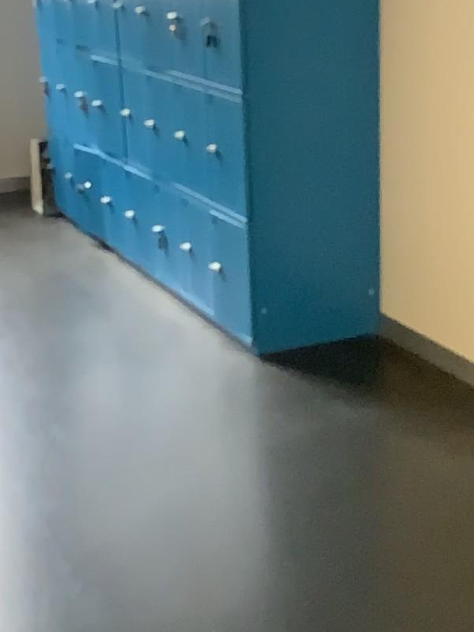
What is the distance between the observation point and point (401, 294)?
429 centimetres

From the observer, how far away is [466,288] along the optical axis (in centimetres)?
388

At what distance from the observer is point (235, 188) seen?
4108 millimetres

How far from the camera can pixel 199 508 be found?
321cm

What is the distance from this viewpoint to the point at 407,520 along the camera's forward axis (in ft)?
10.2

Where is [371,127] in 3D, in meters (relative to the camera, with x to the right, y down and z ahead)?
(0.46, -0.64, 4.22)

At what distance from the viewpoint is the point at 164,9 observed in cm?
435

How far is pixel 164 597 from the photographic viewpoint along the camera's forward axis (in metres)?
2.81

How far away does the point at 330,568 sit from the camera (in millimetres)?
2910

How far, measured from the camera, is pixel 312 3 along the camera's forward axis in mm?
3993

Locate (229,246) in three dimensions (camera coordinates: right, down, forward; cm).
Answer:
(-3, -24, 426)
